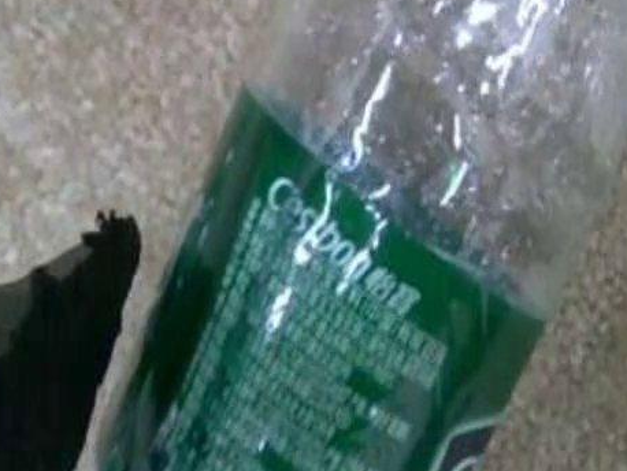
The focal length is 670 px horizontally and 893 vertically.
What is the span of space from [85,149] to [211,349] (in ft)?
0.25

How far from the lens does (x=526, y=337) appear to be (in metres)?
0.10

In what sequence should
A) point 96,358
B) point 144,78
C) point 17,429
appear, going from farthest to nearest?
point 144,78, point 96,358, point 17,429

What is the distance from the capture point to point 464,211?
91mm

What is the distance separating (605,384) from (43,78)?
0.14m

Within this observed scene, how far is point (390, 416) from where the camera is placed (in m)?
0.09

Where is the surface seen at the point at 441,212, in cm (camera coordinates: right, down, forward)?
(1.8, -0.2, 9.0)

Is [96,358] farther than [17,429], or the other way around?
[96,358]

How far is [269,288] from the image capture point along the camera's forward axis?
92mm

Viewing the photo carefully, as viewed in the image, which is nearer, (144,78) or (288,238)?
(288,238)

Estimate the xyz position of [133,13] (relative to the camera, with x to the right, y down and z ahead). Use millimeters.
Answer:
(-39, -36, 149)

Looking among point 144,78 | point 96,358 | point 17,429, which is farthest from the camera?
point 144,78

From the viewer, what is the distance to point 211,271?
98 millimetres

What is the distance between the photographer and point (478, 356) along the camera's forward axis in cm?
9.4

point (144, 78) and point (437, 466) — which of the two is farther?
point (144, 78)

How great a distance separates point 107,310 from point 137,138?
0.05 m

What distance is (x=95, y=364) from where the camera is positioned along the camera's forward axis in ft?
0.36

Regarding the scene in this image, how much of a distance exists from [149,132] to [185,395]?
67 millimetres

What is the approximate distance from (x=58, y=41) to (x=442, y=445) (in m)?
0.11

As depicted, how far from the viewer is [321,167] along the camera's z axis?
0.09m

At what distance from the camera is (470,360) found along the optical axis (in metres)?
0.09

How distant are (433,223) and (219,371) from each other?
34mm

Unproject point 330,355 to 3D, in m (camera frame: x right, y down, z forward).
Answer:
(0.002, 0.012, 0.089)
